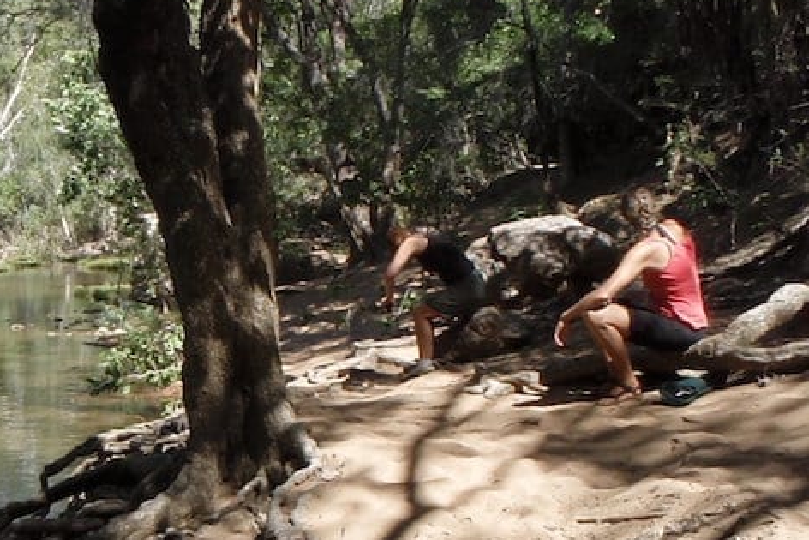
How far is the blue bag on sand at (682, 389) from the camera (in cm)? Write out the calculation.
Endpoints: (660, 394), (711, 387)
True size ≈ 29.7 cm
Apparent size = √((711 - 660)² + (394 - 387)²) = 51 px
Focal length ≈ 1230 px
Distance from the camera = focal length × true size / apparent size = 1230 × 29.7 / 51 = 716.3 cm
